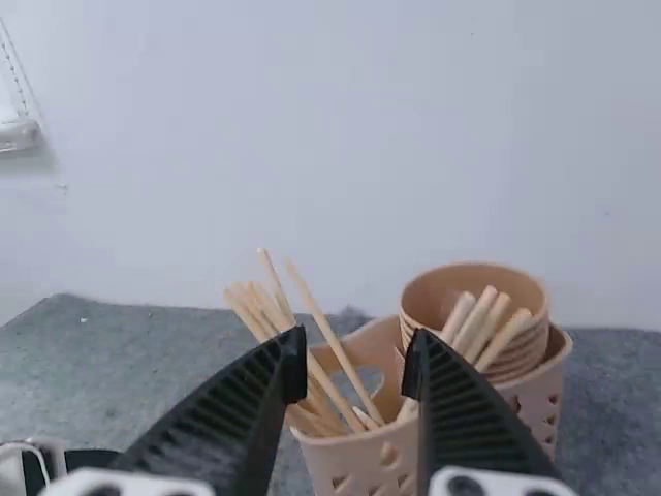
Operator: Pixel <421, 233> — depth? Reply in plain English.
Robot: The range from the camera to pixel <421, 233> is 52.2 centimeters.
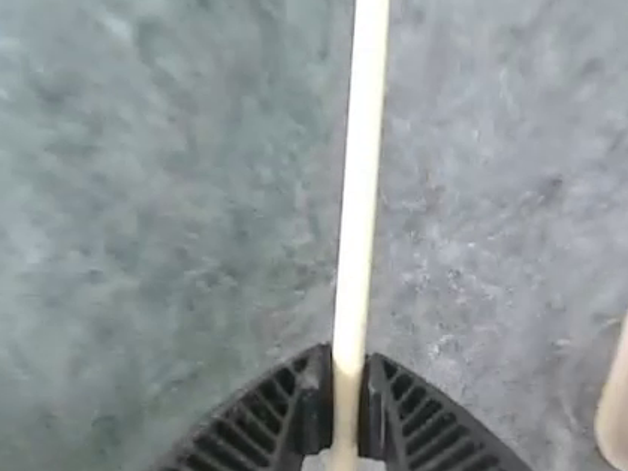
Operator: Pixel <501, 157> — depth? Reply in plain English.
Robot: The range from the camera to pixel <501, 157> is 23.1 centimeters.
